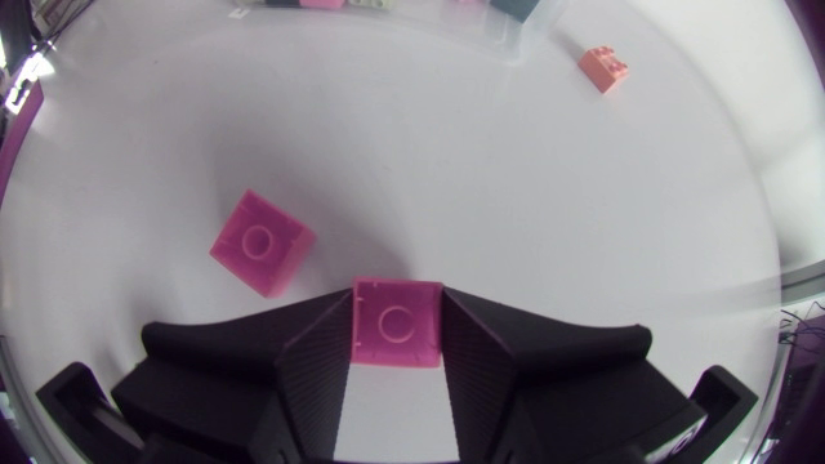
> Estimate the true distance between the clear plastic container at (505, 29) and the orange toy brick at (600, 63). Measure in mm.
Around 76 millimeters.
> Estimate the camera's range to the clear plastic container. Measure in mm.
Around 176 millimeters.
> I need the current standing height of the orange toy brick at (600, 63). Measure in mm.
Around 22 millimeters.
